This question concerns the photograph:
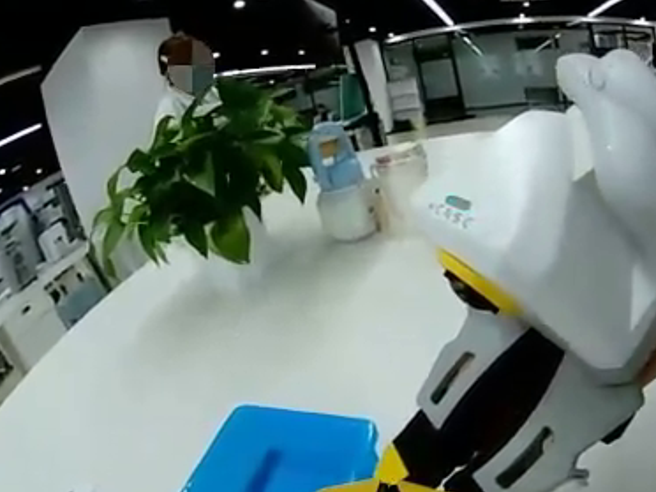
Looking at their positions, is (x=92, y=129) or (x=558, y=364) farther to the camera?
(x=92, y=129)

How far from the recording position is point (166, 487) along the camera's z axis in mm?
271

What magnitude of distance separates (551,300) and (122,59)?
12.425 feet

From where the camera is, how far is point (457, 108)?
536.4 cm

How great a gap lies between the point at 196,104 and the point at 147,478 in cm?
51.1

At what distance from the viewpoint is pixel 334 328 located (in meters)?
0.42

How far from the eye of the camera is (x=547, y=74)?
453.1 centimetres

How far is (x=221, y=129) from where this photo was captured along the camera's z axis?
19.87 inches

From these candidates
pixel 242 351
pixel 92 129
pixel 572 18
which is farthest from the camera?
pixel 572 18

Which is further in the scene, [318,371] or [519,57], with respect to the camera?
[519,57]

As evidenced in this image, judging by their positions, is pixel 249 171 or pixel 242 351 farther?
pixel 249 171

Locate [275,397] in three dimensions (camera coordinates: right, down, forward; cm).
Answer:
(-5.6, 14.9, 34.7)

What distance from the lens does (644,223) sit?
55mm

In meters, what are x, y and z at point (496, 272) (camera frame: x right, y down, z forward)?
(0.034, 0.005, 0.070)

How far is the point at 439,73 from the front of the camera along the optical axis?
206.05 inches

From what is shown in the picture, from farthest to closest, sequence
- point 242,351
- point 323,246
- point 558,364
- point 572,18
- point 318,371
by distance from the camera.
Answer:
point 572,18 → point 323,246 → point 242,351 → point 318,371 → point 558,364

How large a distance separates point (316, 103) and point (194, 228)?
491.1 centimetres

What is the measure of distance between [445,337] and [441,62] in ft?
19.36

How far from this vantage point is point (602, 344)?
2.49 inches

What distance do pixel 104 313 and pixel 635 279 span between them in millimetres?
956

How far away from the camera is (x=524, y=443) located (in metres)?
0.10

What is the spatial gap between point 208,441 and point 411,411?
0.20 m

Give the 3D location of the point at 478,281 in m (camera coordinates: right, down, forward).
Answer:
(0.034, 0.008, 0.079)
